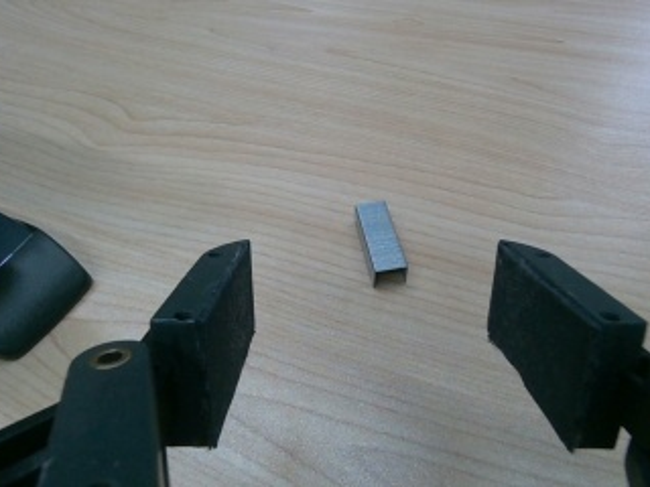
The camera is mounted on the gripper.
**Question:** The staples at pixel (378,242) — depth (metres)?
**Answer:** 0.165 metres, roughly.

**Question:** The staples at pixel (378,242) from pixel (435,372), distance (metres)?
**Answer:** approx 0.051 metres

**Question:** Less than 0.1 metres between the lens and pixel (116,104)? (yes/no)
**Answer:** no

